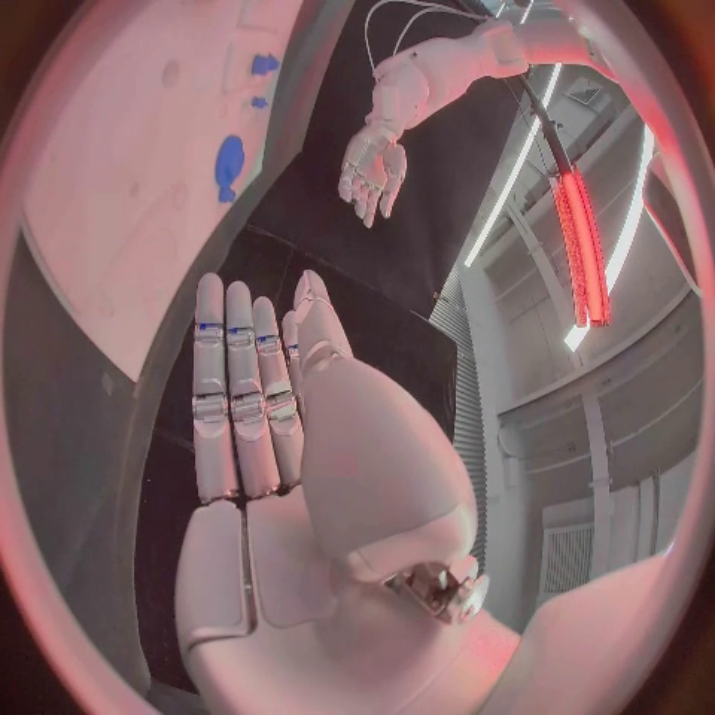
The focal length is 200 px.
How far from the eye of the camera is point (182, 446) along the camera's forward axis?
533 mm

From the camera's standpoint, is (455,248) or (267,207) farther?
(455,248)

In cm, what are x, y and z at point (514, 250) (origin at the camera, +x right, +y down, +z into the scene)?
(216.7, -112.5, 199.8)

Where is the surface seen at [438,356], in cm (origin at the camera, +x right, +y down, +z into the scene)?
(53.1, -0.3, 114.7)

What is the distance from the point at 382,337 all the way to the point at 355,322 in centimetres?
15.3

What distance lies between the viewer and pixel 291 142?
1.475ft

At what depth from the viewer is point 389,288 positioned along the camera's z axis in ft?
3.671

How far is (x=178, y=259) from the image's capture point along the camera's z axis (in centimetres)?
18.7

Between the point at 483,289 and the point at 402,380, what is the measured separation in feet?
6.075

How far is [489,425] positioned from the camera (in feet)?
4.435

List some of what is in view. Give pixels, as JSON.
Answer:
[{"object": "board", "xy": [134, 195]}]

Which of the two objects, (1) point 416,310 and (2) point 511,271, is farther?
(2) point 511,271

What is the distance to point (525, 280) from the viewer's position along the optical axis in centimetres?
183.9

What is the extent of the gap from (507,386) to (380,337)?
5.183 feet

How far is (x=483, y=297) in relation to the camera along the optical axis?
197.7 cm

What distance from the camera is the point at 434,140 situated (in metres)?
0.668

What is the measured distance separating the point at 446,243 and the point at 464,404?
87.1 centimetres

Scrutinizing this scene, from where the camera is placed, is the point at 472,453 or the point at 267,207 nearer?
the point at 267,207
